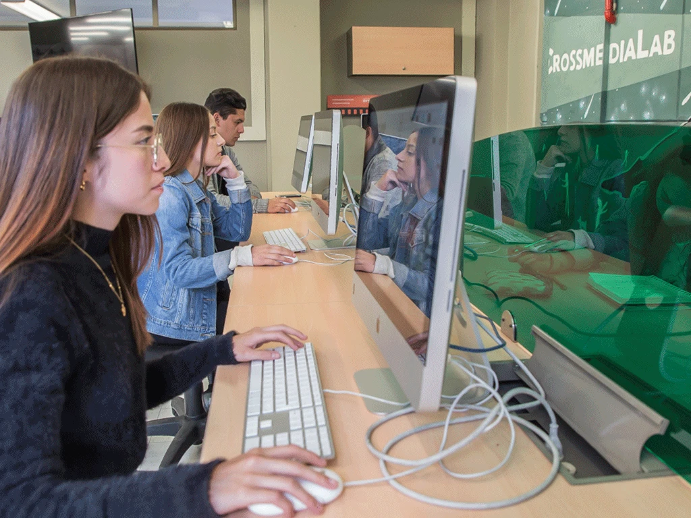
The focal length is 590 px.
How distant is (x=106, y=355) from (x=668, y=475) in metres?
0.76

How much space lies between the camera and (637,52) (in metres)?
3.12

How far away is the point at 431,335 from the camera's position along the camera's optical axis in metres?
0.72

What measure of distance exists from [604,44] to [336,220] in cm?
232

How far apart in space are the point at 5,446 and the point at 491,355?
2.63 feet

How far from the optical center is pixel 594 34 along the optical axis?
3.44 metres

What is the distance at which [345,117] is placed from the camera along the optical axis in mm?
5004

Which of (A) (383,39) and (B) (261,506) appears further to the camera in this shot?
(A) (383,39)

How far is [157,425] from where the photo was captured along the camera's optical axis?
1948mm

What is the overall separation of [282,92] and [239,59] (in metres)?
0.51

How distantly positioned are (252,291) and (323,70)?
3715 millimetres

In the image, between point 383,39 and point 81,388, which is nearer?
point 81,388

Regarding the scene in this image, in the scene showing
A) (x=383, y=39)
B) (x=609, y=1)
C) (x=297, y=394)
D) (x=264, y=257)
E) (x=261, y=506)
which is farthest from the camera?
(x=383, y=39)

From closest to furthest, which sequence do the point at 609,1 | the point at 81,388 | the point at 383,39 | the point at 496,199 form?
1. the point at 81,388
2. the point at 496,199
3. the point at 609,1
4. the point at 383,39

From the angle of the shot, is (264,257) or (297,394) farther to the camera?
(264,257)

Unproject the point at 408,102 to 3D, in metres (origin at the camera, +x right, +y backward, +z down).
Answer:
(0.09, -0.89, -0.24)

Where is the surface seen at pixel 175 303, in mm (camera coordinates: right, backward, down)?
(-532, -1851, 141)

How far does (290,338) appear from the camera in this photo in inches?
45.8

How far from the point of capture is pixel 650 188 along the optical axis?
0.83 m

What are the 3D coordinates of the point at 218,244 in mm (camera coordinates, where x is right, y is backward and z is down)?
(-592, -2762, -68)

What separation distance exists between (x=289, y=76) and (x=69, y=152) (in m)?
4.14

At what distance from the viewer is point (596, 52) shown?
344cm

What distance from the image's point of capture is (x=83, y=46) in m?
4.47
